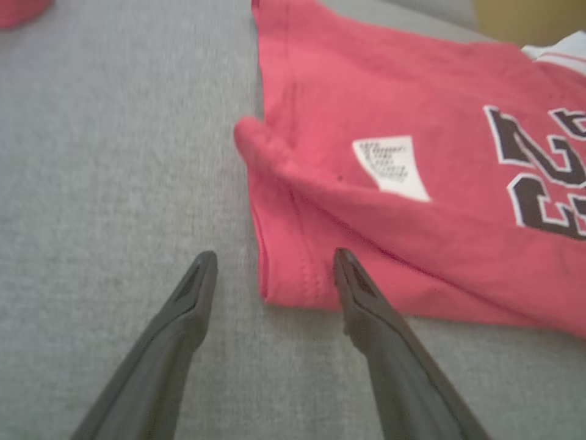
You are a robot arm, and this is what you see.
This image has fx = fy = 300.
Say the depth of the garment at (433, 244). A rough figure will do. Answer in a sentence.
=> The picture puts the garment at (433, 244) at a depth of 12 centimeters.
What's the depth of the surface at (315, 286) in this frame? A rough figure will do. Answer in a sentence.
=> The estimated depth of the surface at (315, 286) from the camera is 10 centimeters.
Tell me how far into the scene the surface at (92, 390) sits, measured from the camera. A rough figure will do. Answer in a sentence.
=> The surface at (92, 390) has a depth from the camera of 8 centimeters.
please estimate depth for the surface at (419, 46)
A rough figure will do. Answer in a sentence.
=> Along the camera's viewing axis, the surface at (419, 46) is 23 centimeters out.
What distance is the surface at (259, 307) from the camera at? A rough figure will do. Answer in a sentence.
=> The distance from the camera to the surface at (259, 307) comes out to 10 centimeters.
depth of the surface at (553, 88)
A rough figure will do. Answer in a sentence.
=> The estimated depth of the surface at (553, 88) from the camera is 23 centimeters.
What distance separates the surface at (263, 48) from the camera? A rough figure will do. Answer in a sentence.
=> From the viewpoint of this photo, the surface at (263, 48) is 18 centimeters away.
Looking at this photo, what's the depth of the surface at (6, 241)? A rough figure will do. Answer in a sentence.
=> The range from the camera to the surface at (6, 241) is 9 centimeters.
